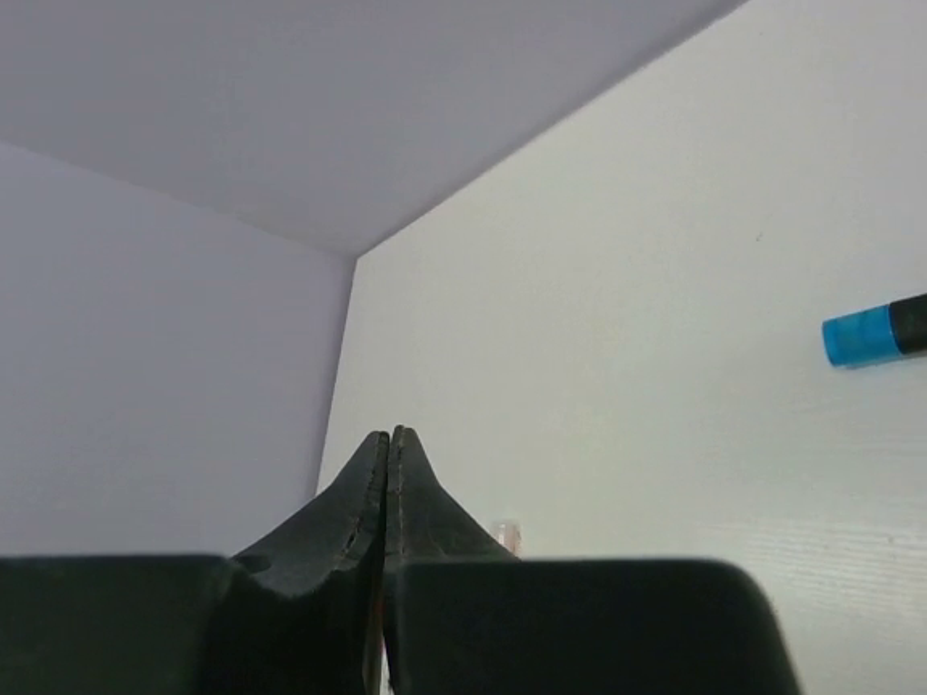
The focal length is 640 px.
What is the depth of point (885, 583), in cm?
28.9
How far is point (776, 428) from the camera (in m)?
0.353
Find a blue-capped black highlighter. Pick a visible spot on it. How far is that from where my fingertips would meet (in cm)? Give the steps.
Where the fingertips would meet: at (392, 444), depth: about 14.9 cm
Blue-capped black highlighter: at (882, 333), depth: about 30.4 cm
Ahead = object depth - fingertip depth = 30.4 - 14.9 = 15.5 cm
Right of the fingertips: about 23.1 cm
Down from the fingertips: about -3.3 cm
Distance = sqrt(ahead^2 + right^2 + down^2) = sqrt(15.5^2 + 23.1^2 + (-3.3)^2) = 28.0 cm
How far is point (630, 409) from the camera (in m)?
0.450
